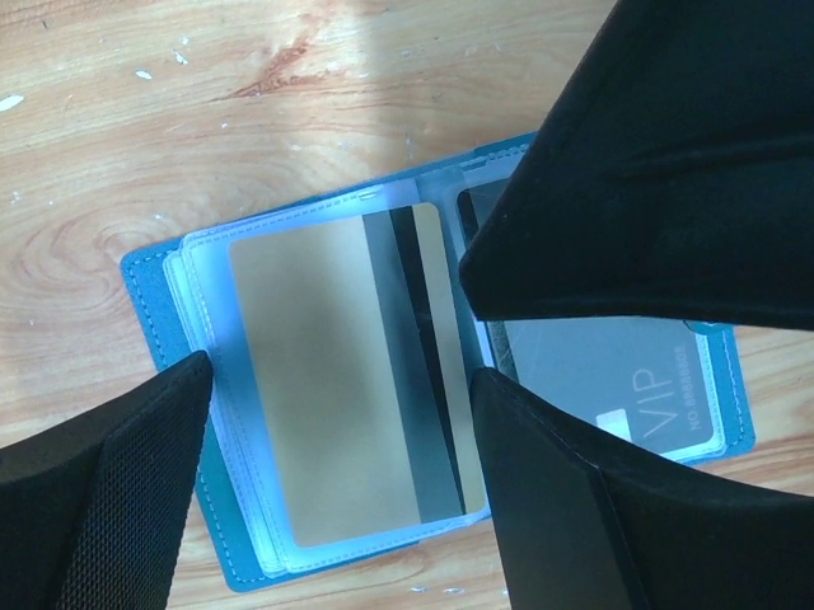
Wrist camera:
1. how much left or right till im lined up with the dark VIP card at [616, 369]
That's 7.3 cm right.
